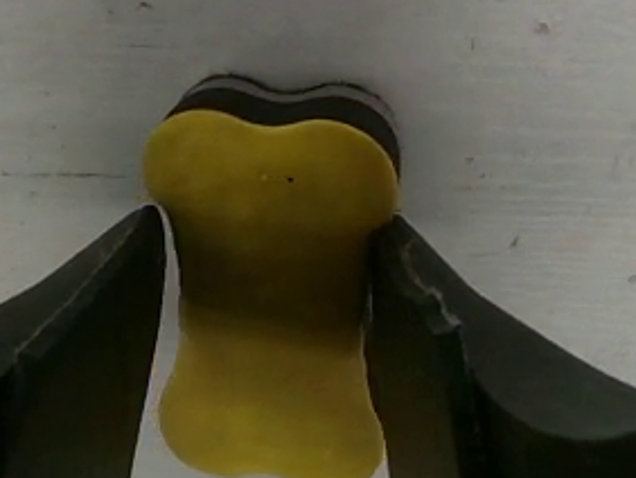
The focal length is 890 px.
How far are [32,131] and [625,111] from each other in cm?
10.2

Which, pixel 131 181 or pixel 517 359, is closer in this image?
pixel 517 359

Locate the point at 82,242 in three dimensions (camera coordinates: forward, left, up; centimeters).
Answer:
(17.0, 4.5, 0.0)

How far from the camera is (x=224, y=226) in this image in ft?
0.451

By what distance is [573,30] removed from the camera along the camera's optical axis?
0.455 ft

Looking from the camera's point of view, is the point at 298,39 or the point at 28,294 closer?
the point at 28,294

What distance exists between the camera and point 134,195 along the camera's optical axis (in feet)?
0.532

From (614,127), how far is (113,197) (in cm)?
9.0

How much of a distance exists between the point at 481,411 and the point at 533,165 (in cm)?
8.8

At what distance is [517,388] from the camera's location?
0.081m

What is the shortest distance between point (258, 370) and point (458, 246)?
0.044m

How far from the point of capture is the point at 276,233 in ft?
0.451

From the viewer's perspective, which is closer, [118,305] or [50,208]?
[118,305]

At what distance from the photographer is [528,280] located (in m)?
0.172

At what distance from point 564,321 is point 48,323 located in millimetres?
113

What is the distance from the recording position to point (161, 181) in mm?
136

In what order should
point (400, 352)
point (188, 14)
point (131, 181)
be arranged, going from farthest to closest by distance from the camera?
point (131, 181)
point (188, 14)
point (400, 352)

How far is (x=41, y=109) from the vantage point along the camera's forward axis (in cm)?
15.1

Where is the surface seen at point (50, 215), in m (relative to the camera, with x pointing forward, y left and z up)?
(0.166, 0.050, 0.005)

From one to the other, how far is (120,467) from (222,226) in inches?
1.48

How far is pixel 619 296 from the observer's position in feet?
0.571

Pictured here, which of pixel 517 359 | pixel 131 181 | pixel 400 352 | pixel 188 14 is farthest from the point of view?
pixel 131 181

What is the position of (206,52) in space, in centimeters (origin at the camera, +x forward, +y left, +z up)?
(14.3, 1.8, 3.1)
